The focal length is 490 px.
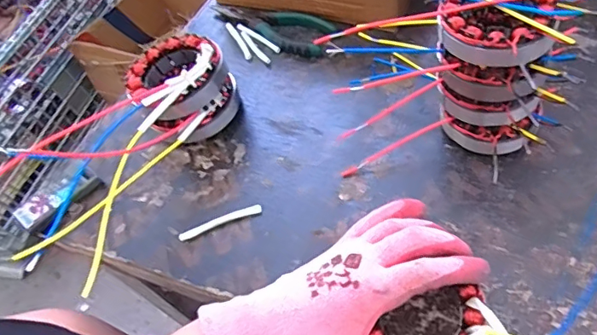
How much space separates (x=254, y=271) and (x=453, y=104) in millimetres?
206

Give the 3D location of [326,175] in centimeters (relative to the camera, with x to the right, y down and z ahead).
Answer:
(2.7, 0.6, 44.1)

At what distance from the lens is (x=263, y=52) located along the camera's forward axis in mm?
538

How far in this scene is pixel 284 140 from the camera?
470 mm

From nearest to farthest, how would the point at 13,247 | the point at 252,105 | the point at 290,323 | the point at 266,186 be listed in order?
the point at 290,323, the point at 266,186, the point at 252,105, the point at 13,247

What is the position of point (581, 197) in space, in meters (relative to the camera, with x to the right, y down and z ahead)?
(0.228, 0.025, 0.371)

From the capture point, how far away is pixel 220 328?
1.042ft

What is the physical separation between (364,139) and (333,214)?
8.0 centimetres

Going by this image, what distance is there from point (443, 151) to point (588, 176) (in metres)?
0.12

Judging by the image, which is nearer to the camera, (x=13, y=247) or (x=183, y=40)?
(x=183, y=40)

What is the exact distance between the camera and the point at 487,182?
40.1 centimetres

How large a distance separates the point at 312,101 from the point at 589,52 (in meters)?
0.29

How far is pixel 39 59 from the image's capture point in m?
1.05

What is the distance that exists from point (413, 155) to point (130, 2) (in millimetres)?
920

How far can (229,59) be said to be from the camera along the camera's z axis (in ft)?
1.77

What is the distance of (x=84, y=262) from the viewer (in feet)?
3.68

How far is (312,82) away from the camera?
1.647 feet

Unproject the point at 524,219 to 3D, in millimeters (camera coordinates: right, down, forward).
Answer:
(181, 42, 376)

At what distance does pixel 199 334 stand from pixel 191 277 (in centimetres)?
10.0

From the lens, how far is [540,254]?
0.36m

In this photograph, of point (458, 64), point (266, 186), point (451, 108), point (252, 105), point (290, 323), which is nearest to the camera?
point (290, 323)

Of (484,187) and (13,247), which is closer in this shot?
(484,187)
